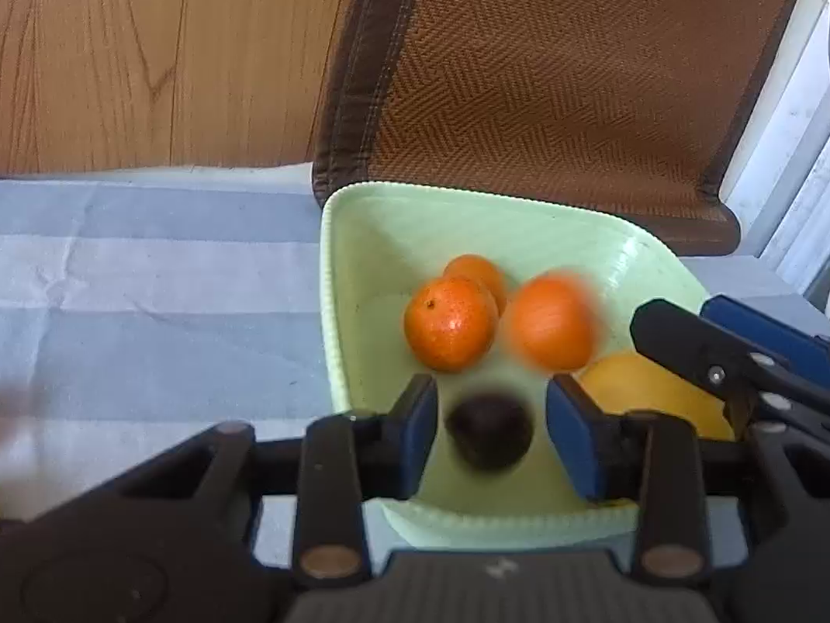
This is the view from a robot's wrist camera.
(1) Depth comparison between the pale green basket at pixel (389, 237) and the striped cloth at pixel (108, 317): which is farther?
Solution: the pale green basket
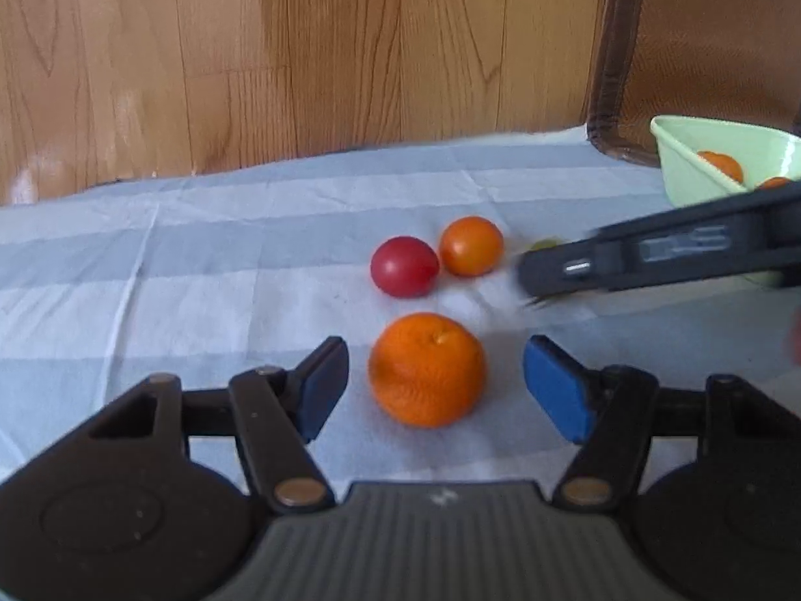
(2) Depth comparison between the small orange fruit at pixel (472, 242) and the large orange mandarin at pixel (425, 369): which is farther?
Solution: the small orange fruit
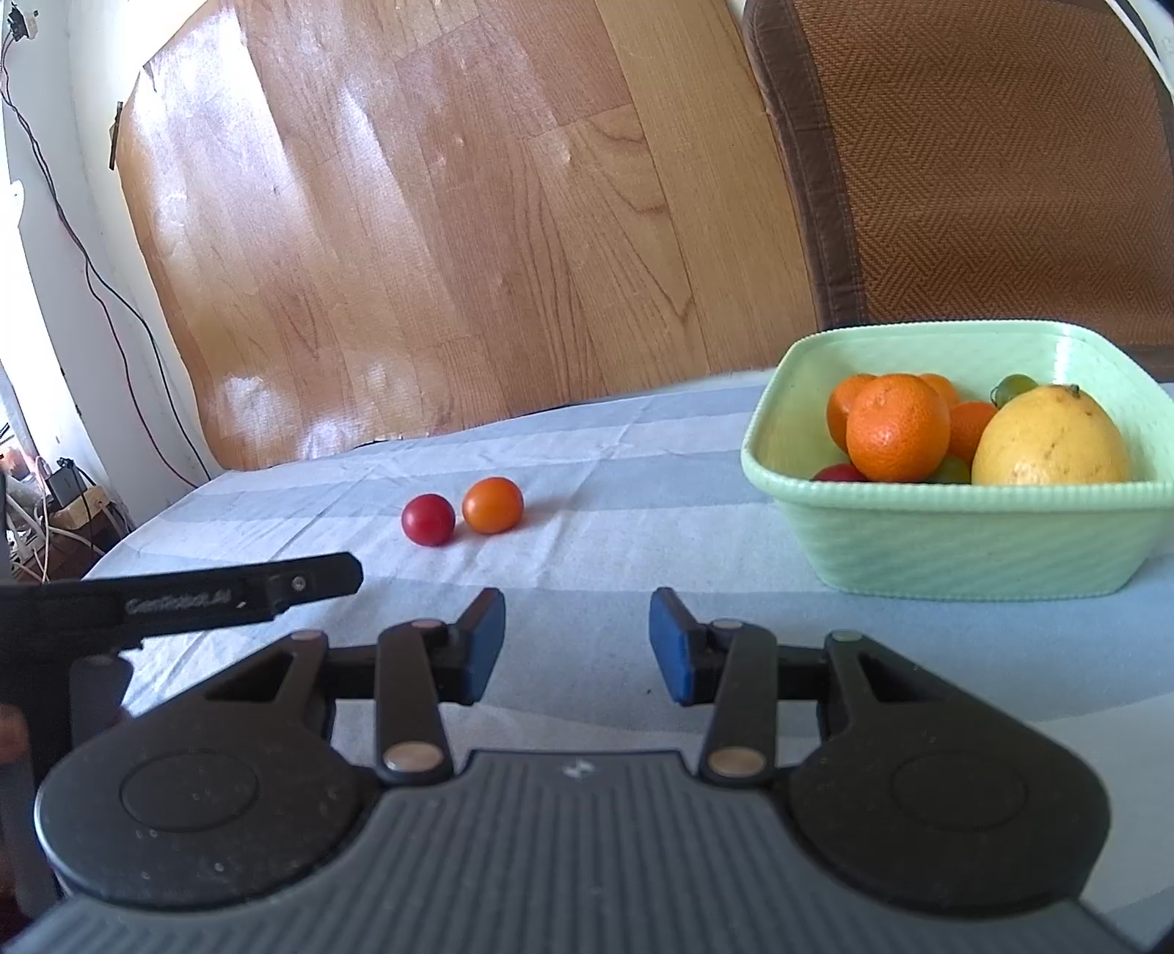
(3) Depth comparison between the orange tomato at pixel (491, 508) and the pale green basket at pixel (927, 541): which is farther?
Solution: the orange tomato
